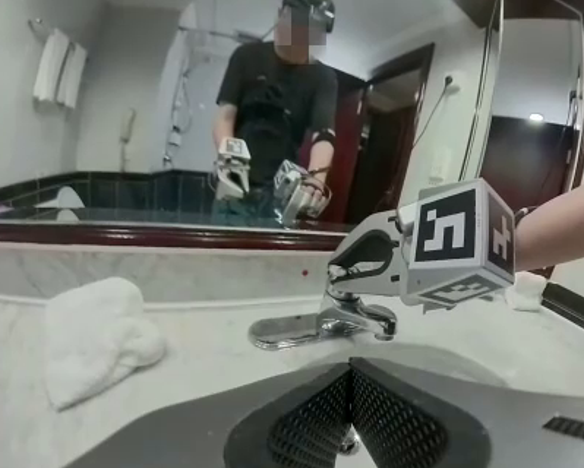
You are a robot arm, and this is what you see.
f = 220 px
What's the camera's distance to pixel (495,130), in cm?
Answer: 131.2 cm.
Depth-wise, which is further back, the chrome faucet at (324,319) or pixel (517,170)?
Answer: Pixel (517,170).
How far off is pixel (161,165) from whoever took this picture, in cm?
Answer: 178.7 cm.
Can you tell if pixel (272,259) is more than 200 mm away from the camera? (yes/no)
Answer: Yes.
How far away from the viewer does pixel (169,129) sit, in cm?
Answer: 184.7 cm.
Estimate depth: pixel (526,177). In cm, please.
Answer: 107.9 cm.
